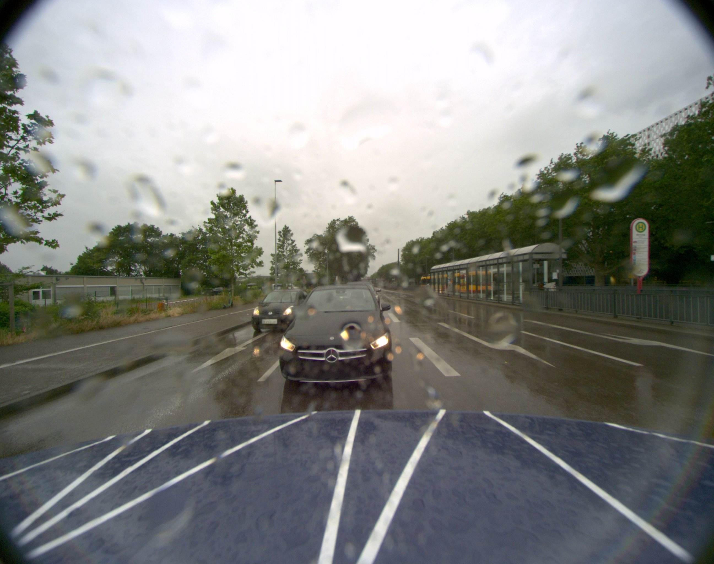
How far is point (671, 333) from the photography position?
644cm

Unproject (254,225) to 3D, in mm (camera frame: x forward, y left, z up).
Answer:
(19392, 8006, 4574)

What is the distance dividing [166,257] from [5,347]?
60.9m

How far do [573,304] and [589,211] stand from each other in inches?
1143

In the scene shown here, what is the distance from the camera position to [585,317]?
30.1 ft

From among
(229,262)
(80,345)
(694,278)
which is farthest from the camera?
(694,278)

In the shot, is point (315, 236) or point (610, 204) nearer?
point (610, 204)

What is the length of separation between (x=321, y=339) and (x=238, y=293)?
62.9 feet

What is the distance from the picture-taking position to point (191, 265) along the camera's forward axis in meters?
53.0

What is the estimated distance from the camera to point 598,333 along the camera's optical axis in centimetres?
860

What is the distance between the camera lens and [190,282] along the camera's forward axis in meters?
53.0

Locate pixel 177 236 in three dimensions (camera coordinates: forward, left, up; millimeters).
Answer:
(58629, 42247, 11293)

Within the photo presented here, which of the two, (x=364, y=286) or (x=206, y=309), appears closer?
(x=364, y=286)

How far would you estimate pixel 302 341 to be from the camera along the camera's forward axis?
3.66 metres

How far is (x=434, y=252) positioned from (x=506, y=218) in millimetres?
35759

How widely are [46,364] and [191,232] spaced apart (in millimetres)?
62112

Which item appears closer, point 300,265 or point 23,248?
point 23,248

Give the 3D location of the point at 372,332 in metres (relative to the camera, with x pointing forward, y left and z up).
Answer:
(4.09, -0.23, -0.78)

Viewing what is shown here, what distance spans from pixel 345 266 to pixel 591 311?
61641 mm

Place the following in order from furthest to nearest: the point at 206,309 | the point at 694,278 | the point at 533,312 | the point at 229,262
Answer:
the point at 694,278 → the point at 229,262 → the point at 206,309 → the point at 533,312

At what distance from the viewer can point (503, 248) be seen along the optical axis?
2549 inches

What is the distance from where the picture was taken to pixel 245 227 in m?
19.5

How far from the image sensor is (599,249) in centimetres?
3411
